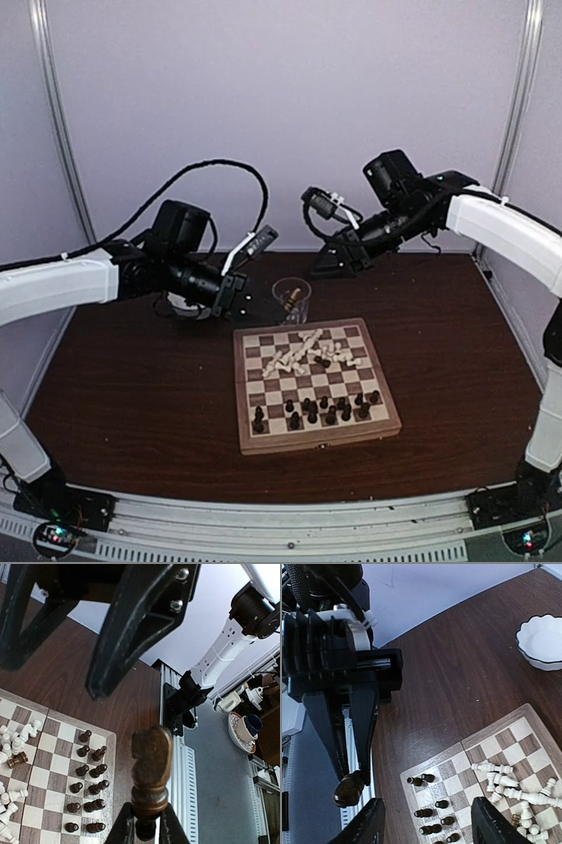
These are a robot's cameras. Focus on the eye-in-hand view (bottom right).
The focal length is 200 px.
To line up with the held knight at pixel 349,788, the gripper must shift left.
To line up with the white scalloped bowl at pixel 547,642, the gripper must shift right.
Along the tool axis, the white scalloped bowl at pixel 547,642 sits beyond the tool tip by 32.5 cm.
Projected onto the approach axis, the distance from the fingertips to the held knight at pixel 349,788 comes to 1.5 cm.
